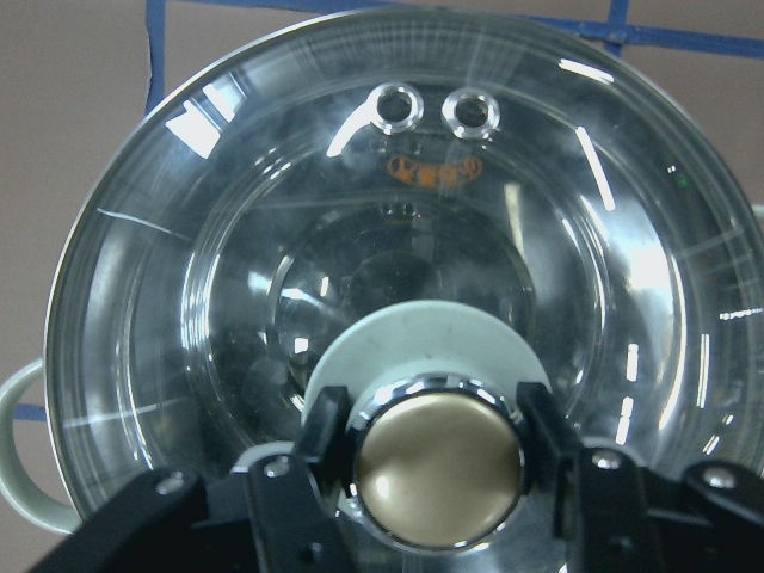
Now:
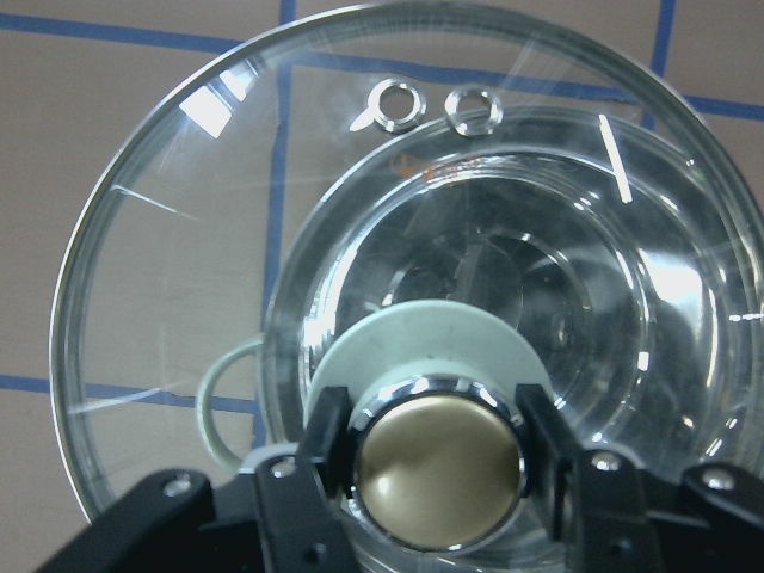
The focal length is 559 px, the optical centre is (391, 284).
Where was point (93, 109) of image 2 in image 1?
out of view
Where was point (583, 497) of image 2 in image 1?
on the gripper
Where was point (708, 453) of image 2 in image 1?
hidden
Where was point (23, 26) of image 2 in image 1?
out of view
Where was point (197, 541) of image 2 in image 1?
on the gripper
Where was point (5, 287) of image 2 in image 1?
out of view
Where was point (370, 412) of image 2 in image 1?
moved
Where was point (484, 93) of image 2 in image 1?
moved
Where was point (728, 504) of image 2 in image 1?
on the gripper
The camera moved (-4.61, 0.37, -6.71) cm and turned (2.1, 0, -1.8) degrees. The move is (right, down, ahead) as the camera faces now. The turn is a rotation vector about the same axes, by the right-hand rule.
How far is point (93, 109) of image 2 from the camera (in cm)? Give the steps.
Match in image 1: out of view, so can't triangulate
Depth by eye ~ 36.1 cm
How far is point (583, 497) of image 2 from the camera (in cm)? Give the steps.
Match in image 1: it moves with the camera, so can't triangulate
Depth by eye ~ 9.9 cm
